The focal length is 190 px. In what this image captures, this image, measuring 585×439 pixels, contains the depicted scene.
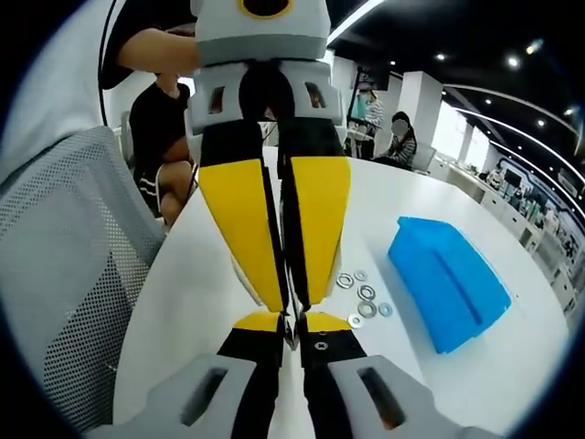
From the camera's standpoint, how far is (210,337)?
0.12 metres

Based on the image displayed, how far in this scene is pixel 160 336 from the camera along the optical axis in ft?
0.34

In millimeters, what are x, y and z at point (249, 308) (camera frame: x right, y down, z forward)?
(-37, 71, 145)

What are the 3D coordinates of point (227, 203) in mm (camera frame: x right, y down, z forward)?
(-20, -6, 54)

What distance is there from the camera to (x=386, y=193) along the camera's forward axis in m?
0.42

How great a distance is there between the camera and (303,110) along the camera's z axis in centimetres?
7.1

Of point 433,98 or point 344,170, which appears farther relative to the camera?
point 433,98

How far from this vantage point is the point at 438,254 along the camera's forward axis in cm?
23.4

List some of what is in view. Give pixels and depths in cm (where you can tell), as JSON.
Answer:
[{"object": "thin metal tweezers", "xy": [288, 322]}, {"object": "container", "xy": [447, 279], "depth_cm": 12.9}]

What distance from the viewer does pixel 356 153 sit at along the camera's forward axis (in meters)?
2.14

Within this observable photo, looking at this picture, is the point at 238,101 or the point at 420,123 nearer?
the point at 238,101

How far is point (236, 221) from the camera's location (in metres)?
0.05

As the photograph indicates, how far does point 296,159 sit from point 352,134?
220.3 centimetres

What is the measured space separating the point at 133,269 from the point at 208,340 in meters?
0.14

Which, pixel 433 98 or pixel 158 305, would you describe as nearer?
pixel 158 305

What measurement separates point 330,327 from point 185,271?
147 millimetres

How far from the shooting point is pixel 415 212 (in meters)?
0.36

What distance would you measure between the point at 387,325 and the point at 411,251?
87 millimetres
